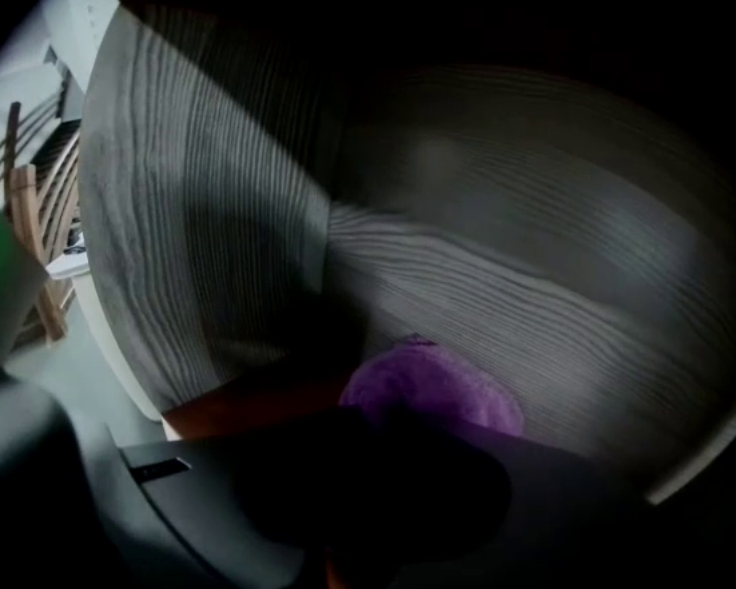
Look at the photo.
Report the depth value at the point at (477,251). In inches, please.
3.2
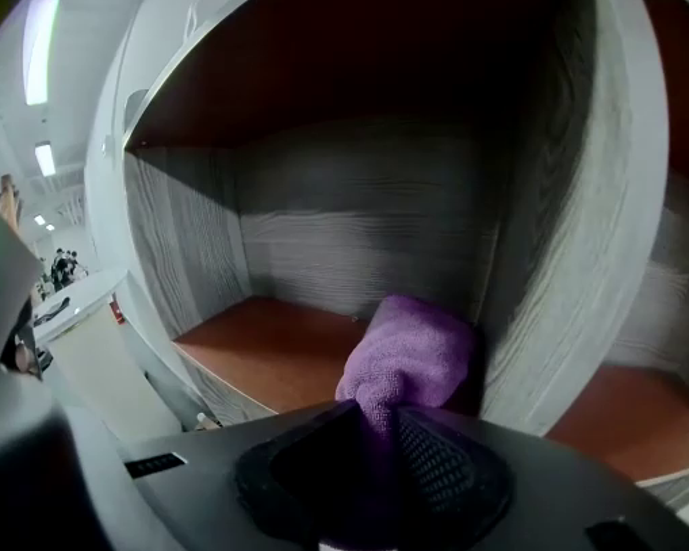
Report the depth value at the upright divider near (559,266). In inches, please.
1.8
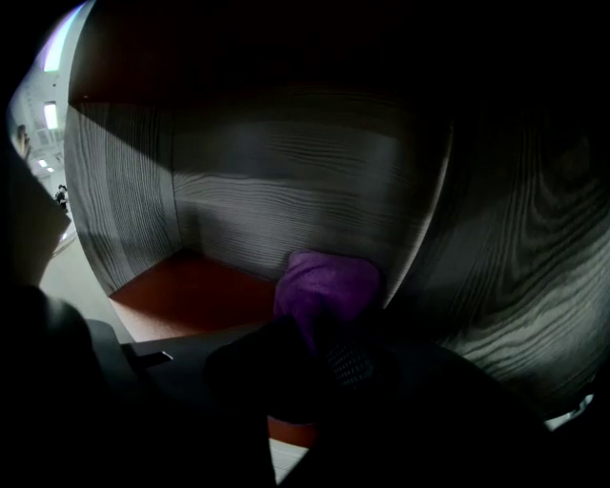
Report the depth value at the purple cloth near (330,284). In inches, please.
4.4
